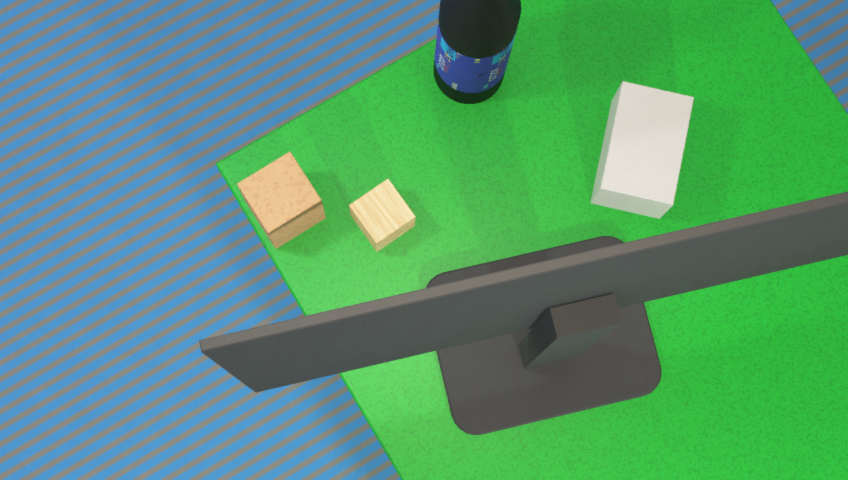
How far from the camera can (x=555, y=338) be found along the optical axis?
1078mm

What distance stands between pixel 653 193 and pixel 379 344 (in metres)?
0.39

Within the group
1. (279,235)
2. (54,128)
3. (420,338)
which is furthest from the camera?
(54,128)

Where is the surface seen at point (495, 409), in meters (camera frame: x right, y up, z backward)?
(0.072, -0.171, -1.324)

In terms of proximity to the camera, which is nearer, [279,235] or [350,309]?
[350,309]

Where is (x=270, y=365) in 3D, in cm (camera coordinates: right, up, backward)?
(-11.9, -9.7, -101.7)

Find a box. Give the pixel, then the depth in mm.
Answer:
[282,200], 1282 mm

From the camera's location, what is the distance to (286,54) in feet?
6.69

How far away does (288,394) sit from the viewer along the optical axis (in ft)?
6.36

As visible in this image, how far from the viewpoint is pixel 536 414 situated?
132.4 centimetres

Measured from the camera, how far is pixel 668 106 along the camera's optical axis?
1327 millimetres

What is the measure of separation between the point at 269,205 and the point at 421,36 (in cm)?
83.3

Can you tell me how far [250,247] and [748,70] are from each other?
0.86m

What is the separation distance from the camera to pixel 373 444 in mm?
1929

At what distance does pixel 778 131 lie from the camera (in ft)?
4.59

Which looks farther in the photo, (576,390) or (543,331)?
(576,390)

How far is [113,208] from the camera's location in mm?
1985

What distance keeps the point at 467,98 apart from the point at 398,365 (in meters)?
0.29
